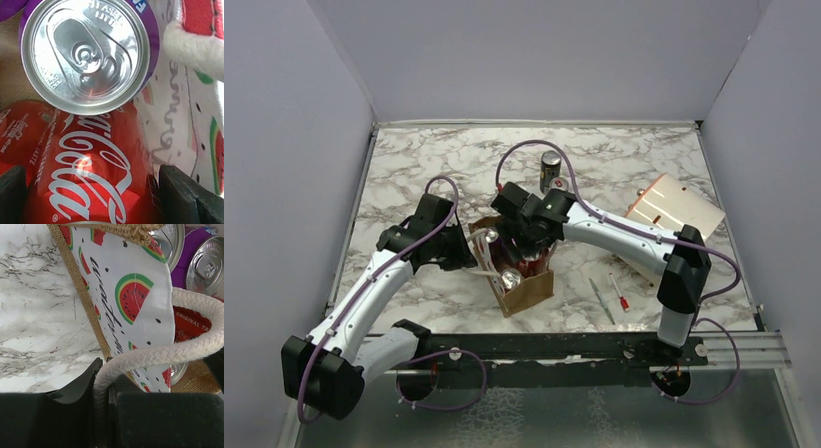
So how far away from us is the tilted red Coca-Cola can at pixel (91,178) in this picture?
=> I'd estimate 115 mm.
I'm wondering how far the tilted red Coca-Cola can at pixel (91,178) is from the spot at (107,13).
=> About 66 mm apart.
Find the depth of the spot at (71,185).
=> About 113 mm.
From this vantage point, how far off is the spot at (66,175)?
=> The depth is 117 mm.
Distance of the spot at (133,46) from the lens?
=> That's 129 mm.
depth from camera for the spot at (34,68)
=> That's 133 mm.
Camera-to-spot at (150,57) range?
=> Depth: 131 mm.
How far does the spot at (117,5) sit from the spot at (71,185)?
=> Just about 73 mm.
